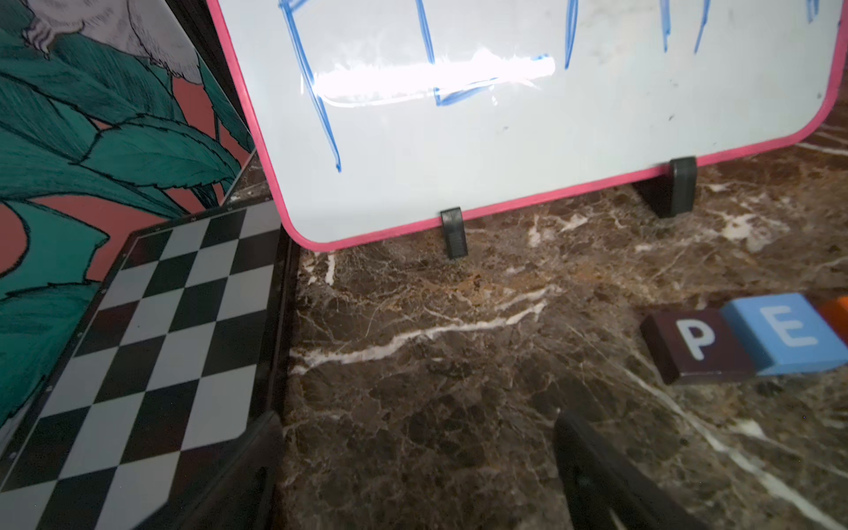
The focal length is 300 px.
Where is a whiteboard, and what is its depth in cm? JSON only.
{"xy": [419, 107], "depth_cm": 17.8}
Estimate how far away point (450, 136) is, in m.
0.18
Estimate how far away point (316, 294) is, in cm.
21.3
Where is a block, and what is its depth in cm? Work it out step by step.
Position in the image: (696, 348)
Edge pixels: (696, 311), (700, 383)
Size in the image = √((700 − 696)² + (383 − 311)²) = 72 px
Actual size ≈ 3.2 cm
Depth = focal length × actual size ÷ size in the image = 300 × 3.2 ÷ 72 = 13.3 cm
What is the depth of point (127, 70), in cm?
28.2
